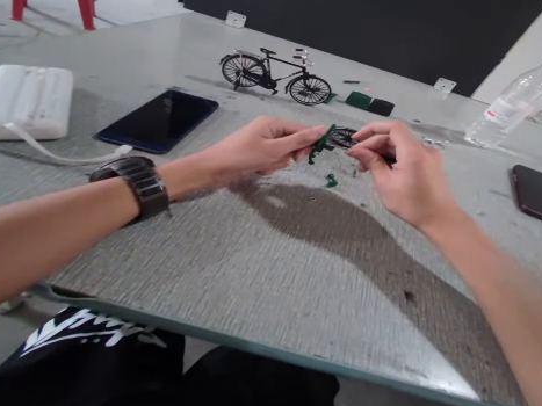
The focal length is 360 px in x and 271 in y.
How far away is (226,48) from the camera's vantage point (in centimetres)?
68.6

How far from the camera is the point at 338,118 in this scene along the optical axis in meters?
0.549

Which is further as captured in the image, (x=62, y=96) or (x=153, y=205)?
(x=62, y=96)

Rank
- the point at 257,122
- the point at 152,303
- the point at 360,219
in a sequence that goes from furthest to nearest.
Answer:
the point at 360,219
the point at 257,122
the point at 152,303

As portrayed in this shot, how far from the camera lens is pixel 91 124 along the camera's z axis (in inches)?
16.47

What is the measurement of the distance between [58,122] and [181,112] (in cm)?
13.0

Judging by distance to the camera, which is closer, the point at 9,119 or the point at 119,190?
the point at 119,190

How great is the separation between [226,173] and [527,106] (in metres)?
0.536

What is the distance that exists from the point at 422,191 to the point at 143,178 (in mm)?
225

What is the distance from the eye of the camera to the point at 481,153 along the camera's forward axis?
1.897ft

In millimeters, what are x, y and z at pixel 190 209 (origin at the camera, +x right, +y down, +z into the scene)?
(-71, 4, 359)

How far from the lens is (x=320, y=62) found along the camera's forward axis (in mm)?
708

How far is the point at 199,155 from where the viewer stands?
1.042ft

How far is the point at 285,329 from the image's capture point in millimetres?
294

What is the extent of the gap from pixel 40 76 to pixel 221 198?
0.285 m

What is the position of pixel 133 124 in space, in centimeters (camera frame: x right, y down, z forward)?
(-15.5, -12.0, 42.8)

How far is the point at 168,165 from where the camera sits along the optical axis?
312 mm

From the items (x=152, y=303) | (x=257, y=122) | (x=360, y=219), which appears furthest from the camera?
(x=360, y=219)

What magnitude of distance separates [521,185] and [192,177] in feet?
1.584

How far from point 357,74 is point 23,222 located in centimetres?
68.8

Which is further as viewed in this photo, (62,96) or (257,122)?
(62,96)

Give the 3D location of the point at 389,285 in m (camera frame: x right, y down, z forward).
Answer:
(0.106, 0.093, 0.336)

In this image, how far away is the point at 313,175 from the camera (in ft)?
1.405
